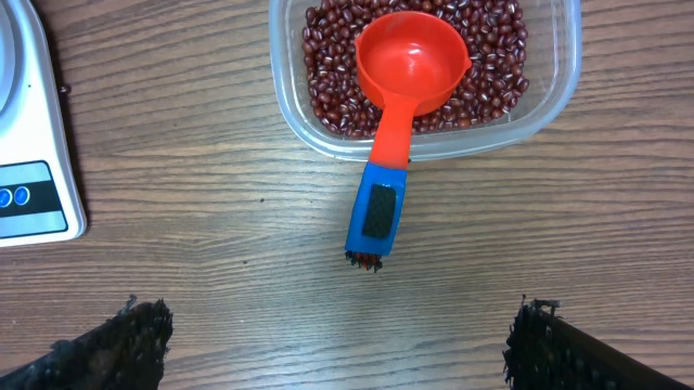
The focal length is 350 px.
The left-right offset of the scale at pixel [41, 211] with respect to the end effector is 9.0 inches to the left.
Relative to the camera, the orange scoop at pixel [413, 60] sits at a depth of 8.9 inches.
The approach-axis offset between the TCP and the blue handle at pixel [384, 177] is 3.7 inches.
